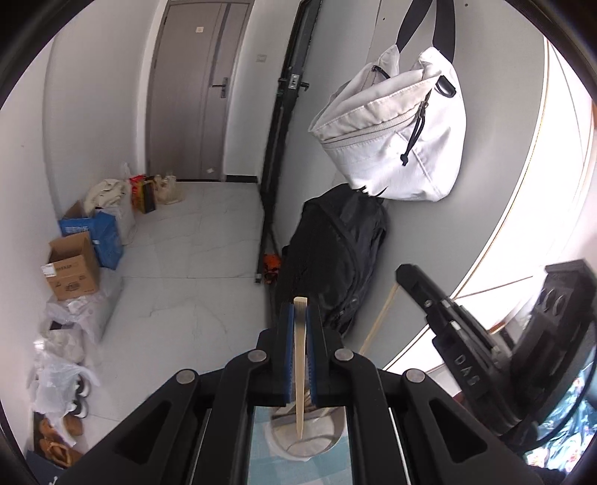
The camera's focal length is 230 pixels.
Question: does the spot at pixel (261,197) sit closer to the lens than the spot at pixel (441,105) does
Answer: no

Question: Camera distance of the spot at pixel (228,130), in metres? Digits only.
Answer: 1.93

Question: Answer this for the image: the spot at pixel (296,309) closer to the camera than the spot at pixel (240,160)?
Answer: yes

